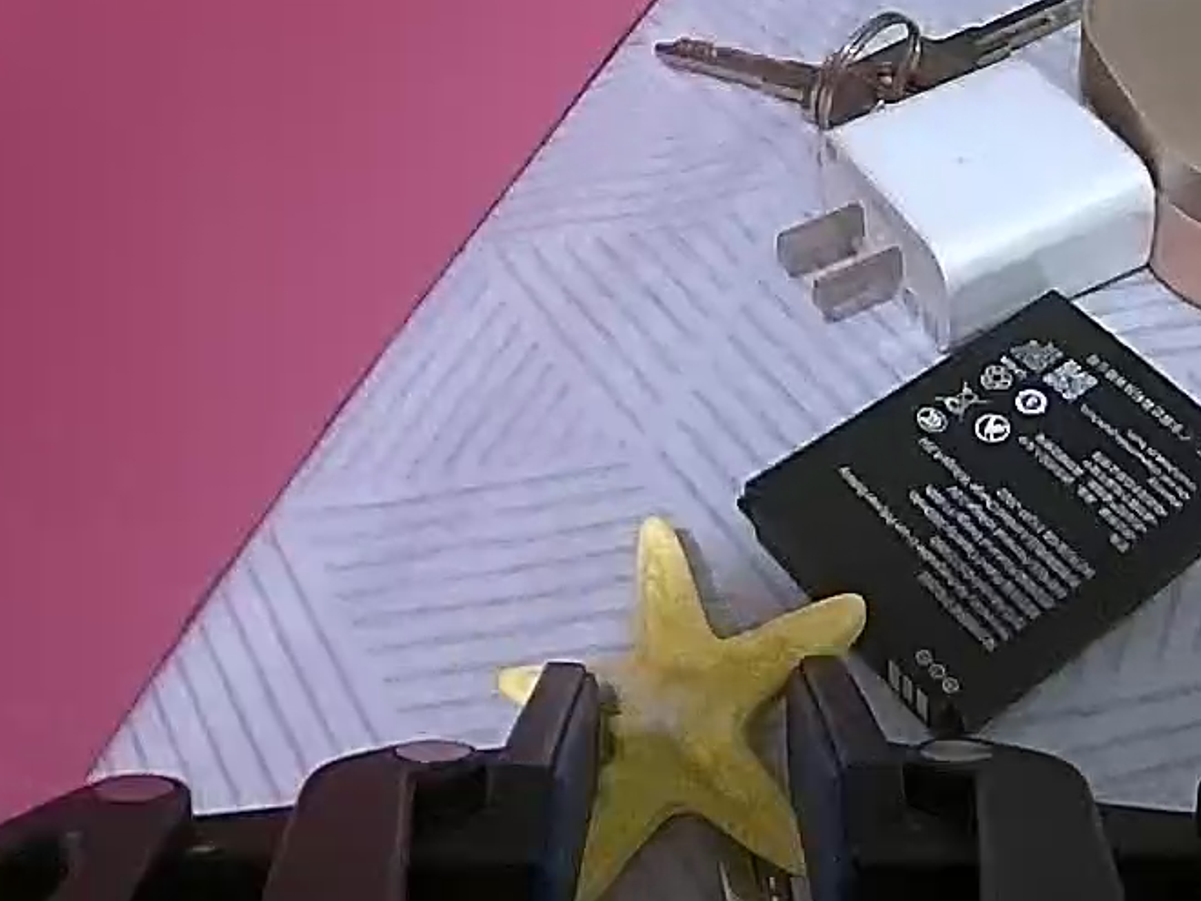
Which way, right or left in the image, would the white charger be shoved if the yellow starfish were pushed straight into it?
right

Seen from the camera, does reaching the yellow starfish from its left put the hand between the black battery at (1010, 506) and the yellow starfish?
no

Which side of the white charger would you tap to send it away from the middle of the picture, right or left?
left

